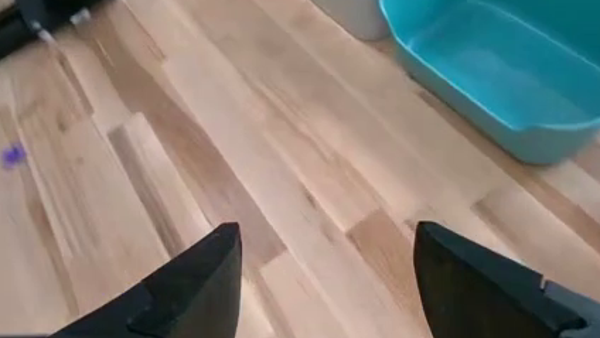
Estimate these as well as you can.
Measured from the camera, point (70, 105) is 52 centimeters away.
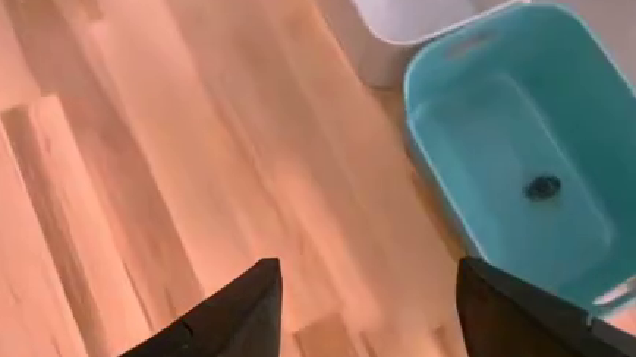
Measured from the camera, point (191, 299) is 34 centimeters away.
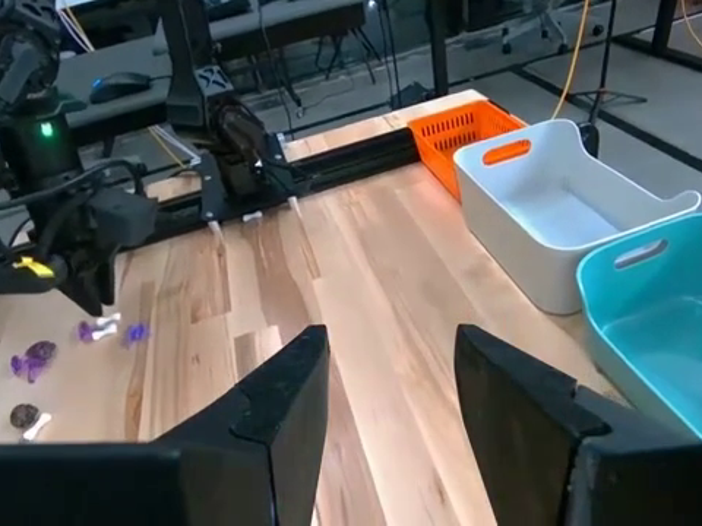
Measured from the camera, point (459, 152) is 49 centimeters away.
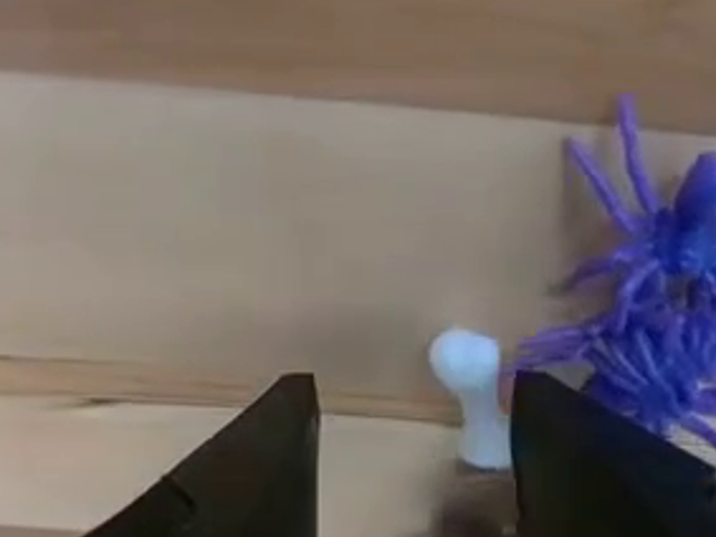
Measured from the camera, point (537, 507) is 9 centimeters away.
